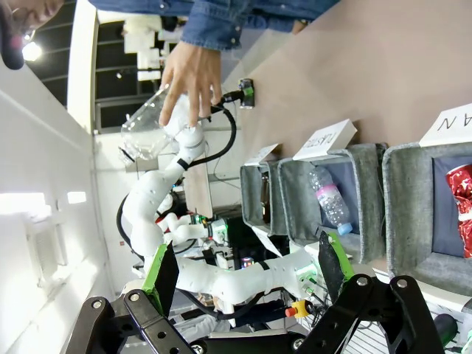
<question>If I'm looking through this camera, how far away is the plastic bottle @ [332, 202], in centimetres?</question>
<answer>56.6 centimetres.</answer>
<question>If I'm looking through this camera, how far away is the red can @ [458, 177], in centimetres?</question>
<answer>25.1 centimetres.</answer>
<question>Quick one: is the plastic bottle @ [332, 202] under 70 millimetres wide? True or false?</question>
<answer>True.</answer>
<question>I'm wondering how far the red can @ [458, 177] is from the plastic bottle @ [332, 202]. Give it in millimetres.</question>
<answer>324 millimetres.</answer>
